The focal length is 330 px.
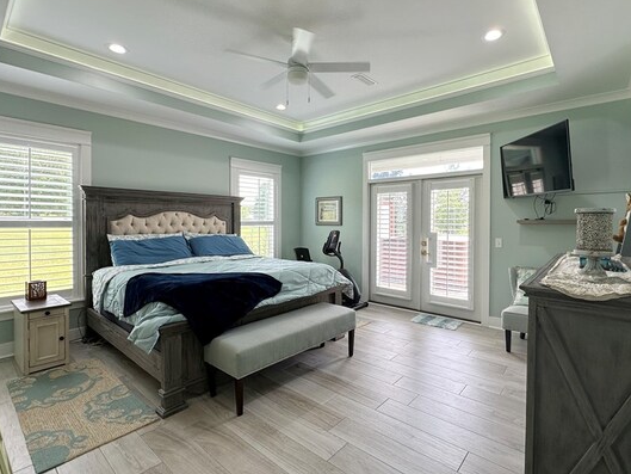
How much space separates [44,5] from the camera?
101 inches

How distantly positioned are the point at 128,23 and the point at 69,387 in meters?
3.04

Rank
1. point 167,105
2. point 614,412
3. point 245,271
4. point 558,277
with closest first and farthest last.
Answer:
point 614,412 < point 558,277 < point 245,271 < point 167,105

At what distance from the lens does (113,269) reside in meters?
3.66

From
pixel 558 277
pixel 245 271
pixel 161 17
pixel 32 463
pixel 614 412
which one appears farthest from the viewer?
pixel 245 271

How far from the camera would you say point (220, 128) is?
16.1 feet

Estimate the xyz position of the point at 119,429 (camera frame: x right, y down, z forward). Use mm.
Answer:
(-1293, 1274, 2338)

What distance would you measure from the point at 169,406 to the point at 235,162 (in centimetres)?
385

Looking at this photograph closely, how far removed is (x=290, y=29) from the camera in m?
2.74

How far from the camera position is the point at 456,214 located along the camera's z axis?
447cm

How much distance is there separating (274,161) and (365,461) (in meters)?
5.02

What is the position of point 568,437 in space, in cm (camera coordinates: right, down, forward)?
(102, 80, 128)

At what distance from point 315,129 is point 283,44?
2.47 metres

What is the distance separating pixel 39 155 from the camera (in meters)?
3.74

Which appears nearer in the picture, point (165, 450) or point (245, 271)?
point (165, 450)

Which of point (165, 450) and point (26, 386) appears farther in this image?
point (26, 386)

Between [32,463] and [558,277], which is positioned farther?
[32,463]

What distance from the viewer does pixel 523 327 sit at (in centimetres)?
318

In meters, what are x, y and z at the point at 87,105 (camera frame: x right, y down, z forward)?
(-2.62, -1.53, 3.95)

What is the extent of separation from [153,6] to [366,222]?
12.9 feet

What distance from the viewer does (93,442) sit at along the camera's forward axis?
2209 mm

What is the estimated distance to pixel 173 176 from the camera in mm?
4795

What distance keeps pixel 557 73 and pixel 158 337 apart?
162 inches
